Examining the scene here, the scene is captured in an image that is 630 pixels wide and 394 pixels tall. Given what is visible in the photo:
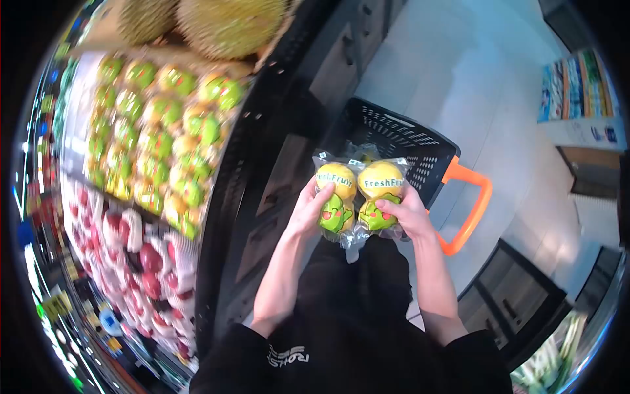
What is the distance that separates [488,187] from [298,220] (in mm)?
454

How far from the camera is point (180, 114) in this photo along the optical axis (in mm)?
324

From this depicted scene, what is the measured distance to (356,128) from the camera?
1103mm

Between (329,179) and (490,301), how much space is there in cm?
133.1

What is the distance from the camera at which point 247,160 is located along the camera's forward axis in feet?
1.517

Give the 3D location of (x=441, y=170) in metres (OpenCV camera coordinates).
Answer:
(0.411, -0.107, 0.621)

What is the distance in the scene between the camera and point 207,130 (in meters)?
0.326

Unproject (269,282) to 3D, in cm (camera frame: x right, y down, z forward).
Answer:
(-10.5, 15.7, 35.8)

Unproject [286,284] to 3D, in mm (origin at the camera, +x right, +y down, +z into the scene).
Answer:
(-72, 160, 358)

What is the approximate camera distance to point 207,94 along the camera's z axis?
312mm

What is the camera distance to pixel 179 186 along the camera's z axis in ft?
1.223

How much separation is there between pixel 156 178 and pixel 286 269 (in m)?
0.382

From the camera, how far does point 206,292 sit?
55.7 centimetres

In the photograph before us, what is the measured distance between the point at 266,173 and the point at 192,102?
299 millimetres

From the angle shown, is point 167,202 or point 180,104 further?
point 167,202

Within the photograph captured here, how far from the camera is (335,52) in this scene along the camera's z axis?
51.3 cm

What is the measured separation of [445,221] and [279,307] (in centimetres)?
122.3

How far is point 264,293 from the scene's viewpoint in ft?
1.156

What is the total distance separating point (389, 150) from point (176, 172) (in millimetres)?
1048

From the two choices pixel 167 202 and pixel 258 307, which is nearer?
pixel 258 307
